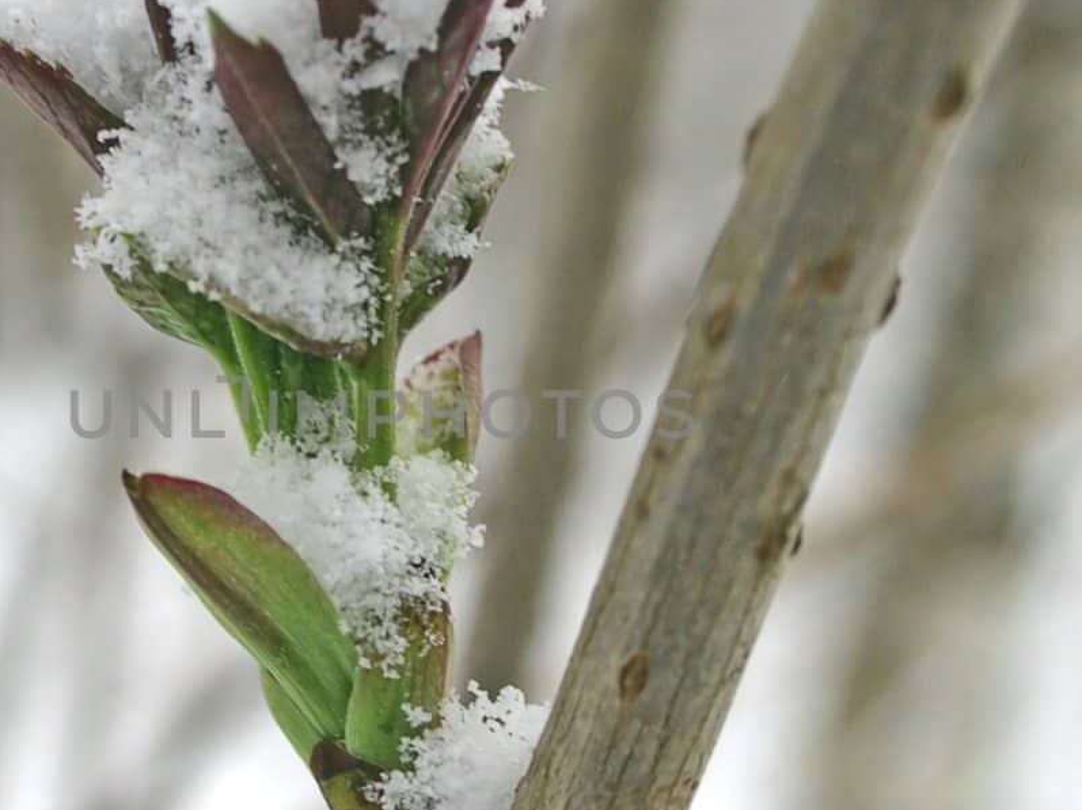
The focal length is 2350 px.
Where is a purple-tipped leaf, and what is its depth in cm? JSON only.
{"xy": [452, 52], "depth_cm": 9.6}
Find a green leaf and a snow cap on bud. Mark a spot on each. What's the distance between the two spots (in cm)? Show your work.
Green leaf: pixel (253, 590), depth ≈ 10.5 cm
Snow cap on bud: pixel (268, 59), depth ≈ 9.6 cm
Offset across the image ≈ 2.3 cm
Depth offset = 10.5 - 9.6 = 0.9 cm
Total distance = √(offset across the image² + depth offset²) = √(2.3² + 0.9²) = 2.5 cm
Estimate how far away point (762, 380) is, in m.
0.094
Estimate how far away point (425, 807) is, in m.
0.105
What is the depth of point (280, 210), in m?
0.103
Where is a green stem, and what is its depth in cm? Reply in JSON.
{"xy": [380, 362], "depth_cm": 10.4}
